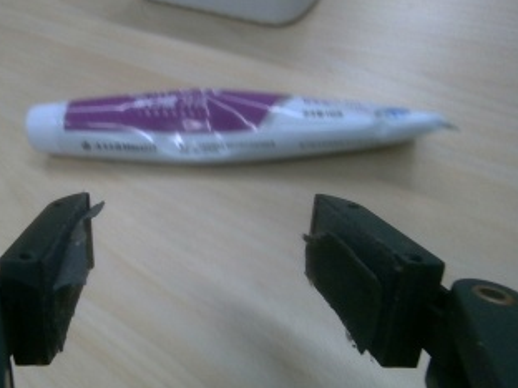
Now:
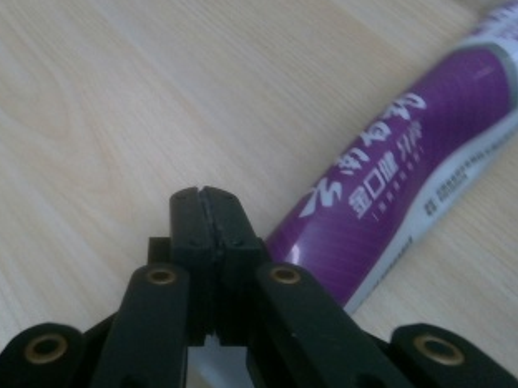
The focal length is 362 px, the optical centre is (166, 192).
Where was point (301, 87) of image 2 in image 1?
hidden
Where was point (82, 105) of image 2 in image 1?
[1, 174]
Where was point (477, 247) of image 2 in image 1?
[277, 180]
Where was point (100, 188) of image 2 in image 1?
[19, 220]
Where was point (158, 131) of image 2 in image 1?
[56, 175]
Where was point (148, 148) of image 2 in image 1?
[50, 187]
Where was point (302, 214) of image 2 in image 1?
moved
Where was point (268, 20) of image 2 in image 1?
[120, 92]
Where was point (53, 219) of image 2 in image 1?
out of view
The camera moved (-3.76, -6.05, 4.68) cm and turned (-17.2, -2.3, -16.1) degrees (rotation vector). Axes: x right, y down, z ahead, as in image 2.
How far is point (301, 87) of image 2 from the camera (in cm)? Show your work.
In image 1: hidden, so can't triangulate
Depth ~ 14.8 cm
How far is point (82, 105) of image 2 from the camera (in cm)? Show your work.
In image 1: (1, 174)
Lens distortion: small
Corrected for the turn = (1, 174) rotated by (17.2, 2.3, 16.1) degrees = (33, 15)
Disparity in y = 15 - 105 = -90 px
Pixels from centre = 15 - 192 = -177 px
Depth = (focal length * move down - pixels from centre * move ahead) / disparity = (362 * (-6.05) - (-177) * 4.68) / (-90) = (-2190.1 - (-828.36)) / (-90) = -1361.74 / (-90) = 15.1 cm
